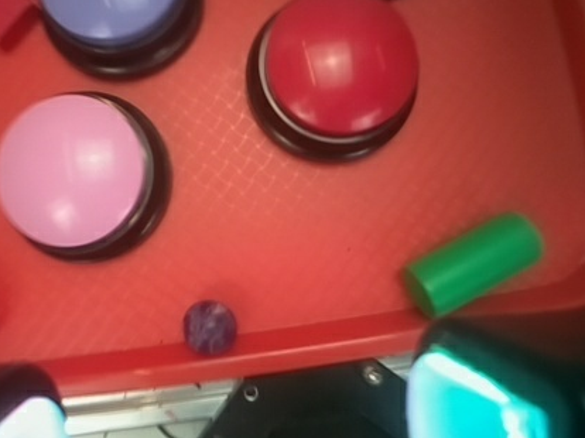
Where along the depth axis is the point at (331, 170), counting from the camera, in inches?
Roughly 9.8 inches

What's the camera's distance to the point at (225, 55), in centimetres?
Roughly 24.6 centimetres

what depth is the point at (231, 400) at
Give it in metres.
Roughly 0.218 metres

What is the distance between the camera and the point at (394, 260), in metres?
Roughly 0.250 metres

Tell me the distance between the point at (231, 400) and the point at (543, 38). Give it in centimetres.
Roughly 25.9 centimetres

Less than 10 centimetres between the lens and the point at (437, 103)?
No

